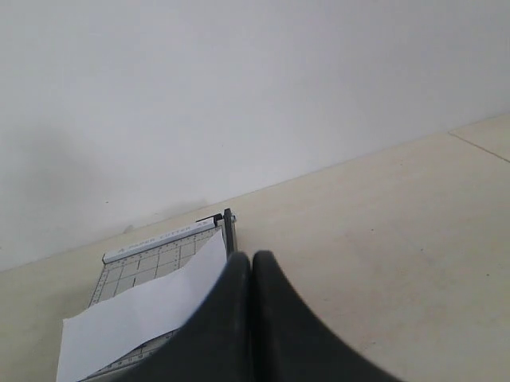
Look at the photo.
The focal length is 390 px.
If you want to line up with the paper at (151, 309), is it a left or a right move? left
For the tool to point directly at the paper at (151, 309), does it move up or down in the camera picture? down
How far should the end effector advance along its axis to be level with the paper at (151, 309)? 25.1 cm
